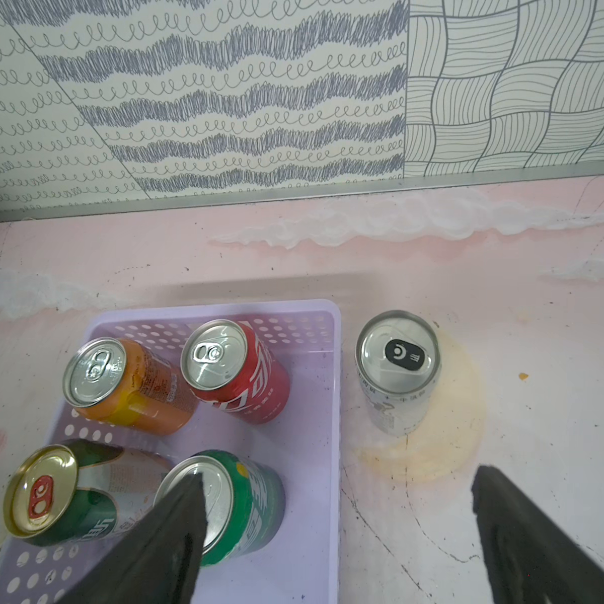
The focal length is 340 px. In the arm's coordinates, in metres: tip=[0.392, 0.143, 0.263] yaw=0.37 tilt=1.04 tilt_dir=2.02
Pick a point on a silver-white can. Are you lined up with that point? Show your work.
Silver-white can: pixel (397, 347)
Where the gripper would land if lowered vertically: (375, 515)
Error right in the image ≈ 0.025 m
Error up in the image ≈ 0.083 m
Image right, in the arm's axes = (cos(yaw), sin(yaw)) = (cos(0.37), sin(0.37)) = (0.932, 0.362)
Image up, in the arm's axes = (-sin(yaw), cos(yaw)) = (-0.362, 0.932)
Move = error right · image right + error up · image up = 0.025 · (0.932, 0.362) + 0.083 · (-0.362, 0.932) = (-0.007, 0.086) m
Goal = tip + move = (0.392, 0.143) + (-0.007, 0.086) = (0.385, 0.229) m
Distance to move = √((-0.007)² + 0.086²) = 0.086 m
Lined up (within 0.02 m)? 0.086 ≥ 0.02, so no
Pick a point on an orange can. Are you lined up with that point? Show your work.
Orange can: pixel (125, 386)
Where the gripper would land if lowered vertically: (375, 515)
Error right in the image ≈ -0.191 m
Error up in the image ≈ 0.077 m
Image right, in the arm's axes = (cos(yaw), sin(yaw)) = (cos(0.37), sin(0.37)) = (0.932, 0.362)
Image up, in the arm's axes = (-sin(yaw), cos(yaw)) = (-0.362, 0.932)
Move = error right · image right + error up · image up = -0.191 · (0.932, 0.362) + 0.077 · (-0.362, 0.932) = (-0.206, 0.003) m
Goal = tip + move = (0.392, 0.143) + (-0.206, 0.003) = (0.186, 0.146) m
Distance to move = √((-0.206)² + 0.003²) = 0.206 m
Lined up (within 0.02 m)? 0.206 ≥ 0.02, so no
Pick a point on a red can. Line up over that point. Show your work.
Red can: pixel (232, 372)
Where the gripper would land if lowered vertically: (375, 515)
Error right in the image ≈ -0.099 m
Error up in the image ≈ 0.084 m
Image right, in the arm's axes = (cos(yaw), sin(yaw)) = (cos(0.37), sin(0.37)) = (0.932, 0.362)
Image up, in the arm's axes = (-sin(yaw), cos(yaw)) = (-0.362, 0.932)
Move = error right · image right + error up · image up = -0.099 · (0.932, 0.362) + 0.084 · (-0.362, 0.932) = (-0.123, 0.042) m
Goal = tip + move = (0.392, 0.143) + (-0.123, 0.042) = (0.269, 0.185) m
Distance to move = √((-0.123)² + 0.042²) = 0.130 m
Lined up to begin with (within 0.02 m)? 0.130 ≥ 0.02, so no
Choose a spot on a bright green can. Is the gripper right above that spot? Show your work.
Bright green can: pixel (81, 489)
Where the gripper would land if lowered vertically: (375, 515)
Error right in the image ≈ -0.201 m
Error up in the image ≈ 0.010 m
Image right, in the arm's axes = (cos(yaw), sin(yaw)) = (cos(0.37), sin(0.37)) = (0.932, 0.362)
Image up, in the arm's axes = (-sin(yaw), cos(yaw)) = (-0.362, 0.932)
Move = error right · image right + error up · image up = -0.201 · (0.932, 0.362) + 0.010 · (-0.362, 0.932) = (-0.191, -0.063) m
Goal = tip + move = (0.392, 0.143) + (-0.191, -0.063) = (0.201, 0.080) m
Distance to move = √((-0.191)² + (-0.063)²) = 0.201 m
Lined up (within 0.02 m)? 0.201 ≥ 0.02, so no
